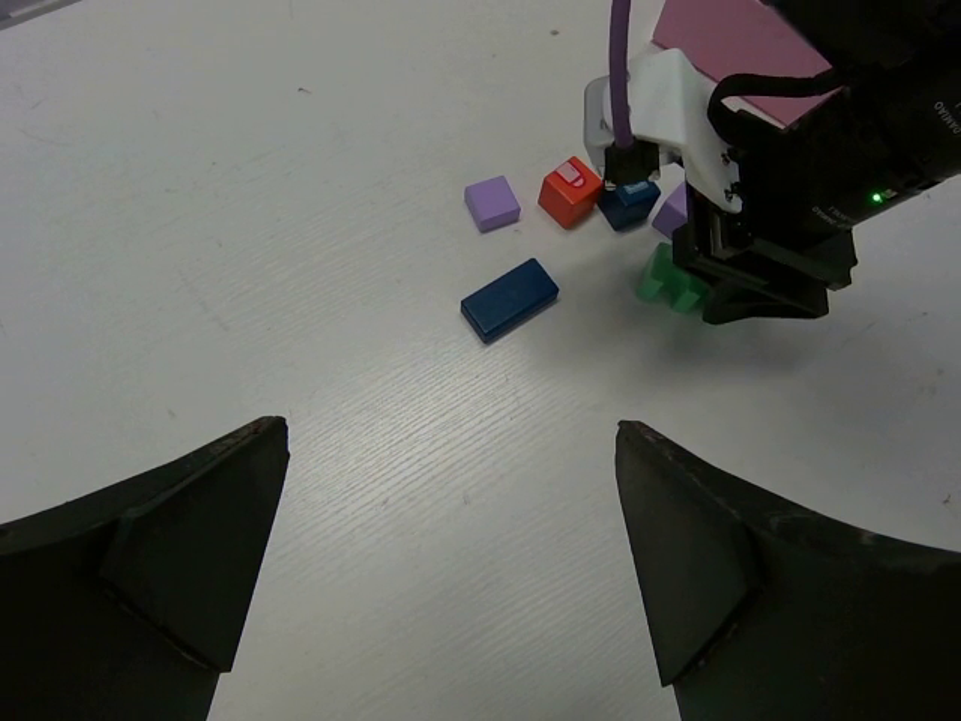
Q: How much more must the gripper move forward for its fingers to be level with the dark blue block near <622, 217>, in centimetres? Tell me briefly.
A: Around 25.3 centimetres to go.
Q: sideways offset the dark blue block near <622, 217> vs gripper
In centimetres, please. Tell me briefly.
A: That's 10.8 centimetres to the right.
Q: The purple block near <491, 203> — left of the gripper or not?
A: no
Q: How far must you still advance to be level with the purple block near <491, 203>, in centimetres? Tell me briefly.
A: 26.2 centimetres ahead.
